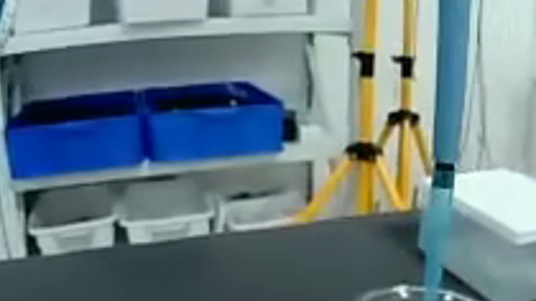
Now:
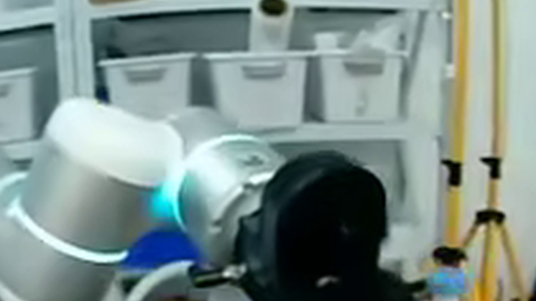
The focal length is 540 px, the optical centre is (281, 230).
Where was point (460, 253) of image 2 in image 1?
[376, 149]
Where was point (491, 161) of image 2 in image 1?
[403, 61]
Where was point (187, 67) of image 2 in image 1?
out of view
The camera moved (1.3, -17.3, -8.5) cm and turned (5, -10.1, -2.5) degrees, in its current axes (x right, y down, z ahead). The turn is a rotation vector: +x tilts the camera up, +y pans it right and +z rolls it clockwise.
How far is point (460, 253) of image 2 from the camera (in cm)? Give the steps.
Match in image 1: (376, 149)
Lens distortion: too large to triangulate
Depth by eye ≈ 167.2 cm
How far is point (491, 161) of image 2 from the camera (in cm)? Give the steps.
Match in image 1: (403, 61)
Lens distortion: too large to triangulate
Depth by eye ≈ 181.8 cm
